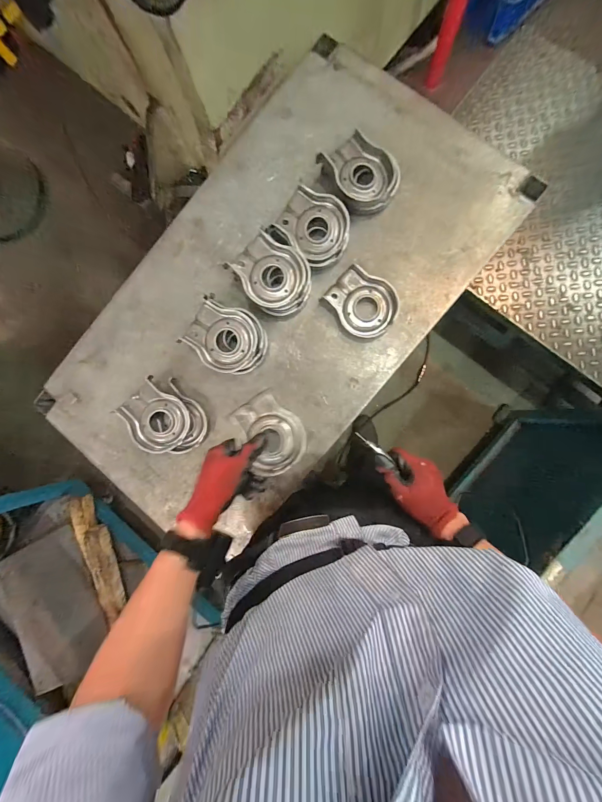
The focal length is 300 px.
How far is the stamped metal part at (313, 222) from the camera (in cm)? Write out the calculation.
Edges: (287, 205), (346, 248)
Actual size ≈ 12.6 cm
Apparent size = √((346 − 287)² + (248 − 205)²) = 73 px
Depth = focal length × actual size ÷ apparent size = 300 × 12.6 ÷ 73 = 51.8 cm
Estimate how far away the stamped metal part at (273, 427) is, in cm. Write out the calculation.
Edges: (257, 394), (286, 471)
Actual size ≈ 13.0 cm
Apparent size = √((286 − 257)² + (471 − 394)²) = 82 px
Depth = focal length × actual size ÷ apparent size = 300 × 13.0 ÷ 82 = 47.6 cm
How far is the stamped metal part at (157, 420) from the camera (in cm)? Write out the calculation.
Edges: (131, 396), (180, 444)
Actual size ≈ 12.2 cm
Apparent size = √((180 − 131)² + (444 − 396)²) = 69 px
Depth = focal length × actual size ÷ apparent size = 300 × 12.2 ÷ 69 = 53.0 cm
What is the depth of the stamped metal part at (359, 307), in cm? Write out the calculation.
Edges: (336, 280), (389, 326)
Actual size ≈ 12.1 cm
Apparent size = √((389 − 336)² + (326 − 280)²) = 70 px
Depth = focal length × actual size ÷ apparent size = 300 × 12.1 ÷ 70 = 51.9 cm
